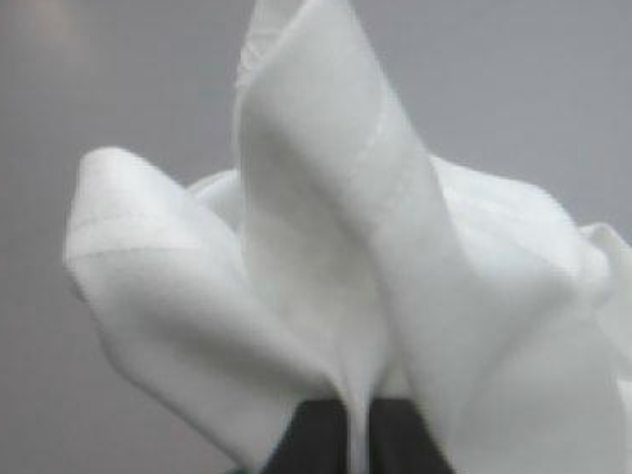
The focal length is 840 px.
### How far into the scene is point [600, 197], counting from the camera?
74.4cm.

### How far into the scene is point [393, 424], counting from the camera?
10.5cm.

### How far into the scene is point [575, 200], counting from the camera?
75.4cm.

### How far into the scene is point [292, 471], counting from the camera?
9.4cm.

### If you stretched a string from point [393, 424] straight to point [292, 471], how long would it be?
1.7cm.

